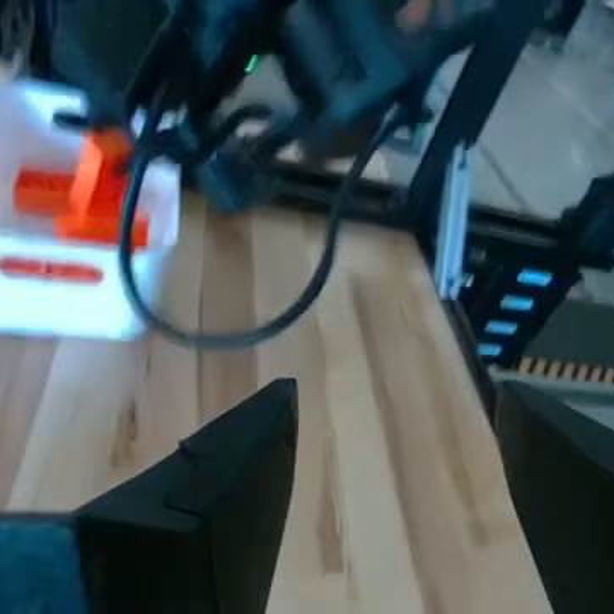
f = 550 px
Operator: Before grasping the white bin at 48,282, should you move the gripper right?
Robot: no
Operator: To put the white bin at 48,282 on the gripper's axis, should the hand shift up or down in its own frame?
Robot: down
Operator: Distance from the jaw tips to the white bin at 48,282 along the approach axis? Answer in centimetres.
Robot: 22.1 cm
